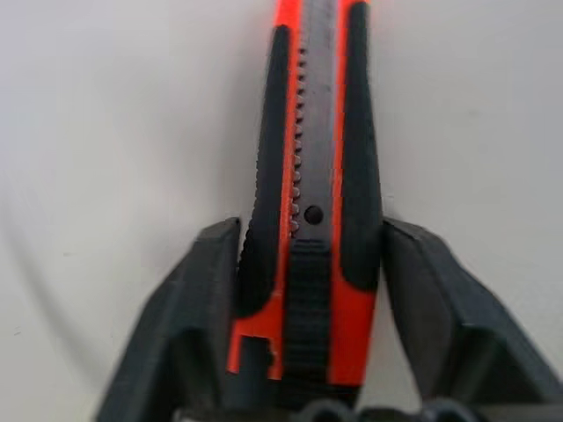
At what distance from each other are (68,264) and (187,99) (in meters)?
0.065

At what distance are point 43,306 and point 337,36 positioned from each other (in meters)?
0.124

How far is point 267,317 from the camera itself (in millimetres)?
86

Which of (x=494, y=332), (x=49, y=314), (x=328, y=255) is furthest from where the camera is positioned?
(x=49, y=314)

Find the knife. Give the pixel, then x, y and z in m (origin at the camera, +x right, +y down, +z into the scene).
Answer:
[318, 175], at (0.010, -0.010, 0.093)

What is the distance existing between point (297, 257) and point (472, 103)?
68mm

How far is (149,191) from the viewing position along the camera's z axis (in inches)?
4.24

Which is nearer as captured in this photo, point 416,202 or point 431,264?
point 431,264

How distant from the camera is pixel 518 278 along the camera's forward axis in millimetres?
89

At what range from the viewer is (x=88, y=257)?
0.110 m

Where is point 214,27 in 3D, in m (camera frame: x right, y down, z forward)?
(-0.022, -0.061, 0.113)

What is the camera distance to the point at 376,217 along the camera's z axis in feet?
0.291

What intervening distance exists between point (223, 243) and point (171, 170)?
1.50 inches

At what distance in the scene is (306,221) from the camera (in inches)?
3.59

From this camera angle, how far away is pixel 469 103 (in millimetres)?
100

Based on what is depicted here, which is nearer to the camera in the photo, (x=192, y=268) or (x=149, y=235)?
(x=192, y=268)

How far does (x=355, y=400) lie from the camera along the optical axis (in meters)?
0.084

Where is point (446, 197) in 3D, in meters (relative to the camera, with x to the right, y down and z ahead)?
(0.045, -0.004, 0.092)
